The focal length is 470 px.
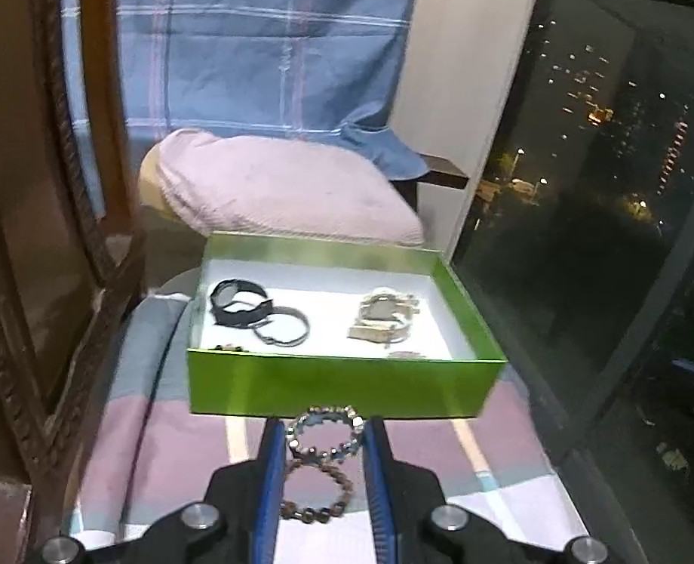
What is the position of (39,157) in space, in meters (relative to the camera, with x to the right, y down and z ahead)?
(-0.179, -0.077, 0.222)

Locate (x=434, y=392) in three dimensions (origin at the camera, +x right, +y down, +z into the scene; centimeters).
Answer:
(7.8, 9.6, 39.6)

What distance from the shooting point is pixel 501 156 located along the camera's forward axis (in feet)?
4.376

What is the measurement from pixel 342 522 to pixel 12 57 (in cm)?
36.8

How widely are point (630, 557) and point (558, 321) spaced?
593 millimetres

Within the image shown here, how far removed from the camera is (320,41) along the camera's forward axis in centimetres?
103.7

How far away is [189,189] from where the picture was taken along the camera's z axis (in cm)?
55.9

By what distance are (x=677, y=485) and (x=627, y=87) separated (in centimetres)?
84.2

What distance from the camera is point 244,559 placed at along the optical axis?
68 millimetres

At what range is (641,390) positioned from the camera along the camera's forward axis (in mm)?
777

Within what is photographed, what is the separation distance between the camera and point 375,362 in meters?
0.366

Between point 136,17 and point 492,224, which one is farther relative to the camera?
point 492,224

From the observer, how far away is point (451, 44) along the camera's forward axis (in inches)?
44.70

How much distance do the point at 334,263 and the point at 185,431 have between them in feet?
0.891

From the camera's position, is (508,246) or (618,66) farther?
(508,246)

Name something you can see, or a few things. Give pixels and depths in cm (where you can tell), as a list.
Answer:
- pale cabinet (473, 81): 120.5 cm
- beaded bracelet (326, 436)

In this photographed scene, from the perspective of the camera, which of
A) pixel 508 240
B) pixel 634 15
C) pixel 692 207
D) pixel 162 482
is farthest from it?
pixel 508 240

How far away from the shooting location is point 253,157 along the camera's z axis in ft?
2.316
